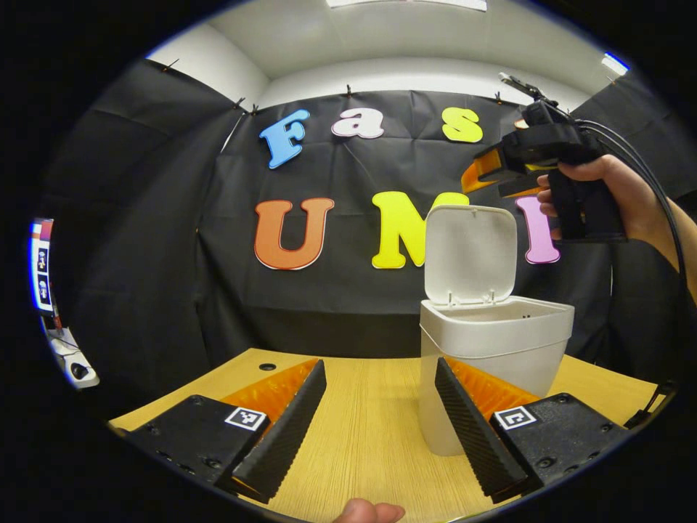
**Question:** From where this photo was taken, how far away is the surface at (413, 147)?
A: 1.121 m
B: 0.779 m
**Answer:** B

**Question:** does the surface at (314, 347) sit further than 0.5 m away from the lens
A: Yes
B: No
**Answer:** A

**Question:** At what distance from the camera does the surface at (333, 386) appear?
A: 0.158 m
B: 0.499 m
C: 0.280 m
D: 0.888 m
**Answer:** B

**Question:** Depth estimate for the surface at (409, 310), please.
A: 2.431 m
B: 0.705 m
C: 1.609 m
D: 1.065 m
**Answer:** B

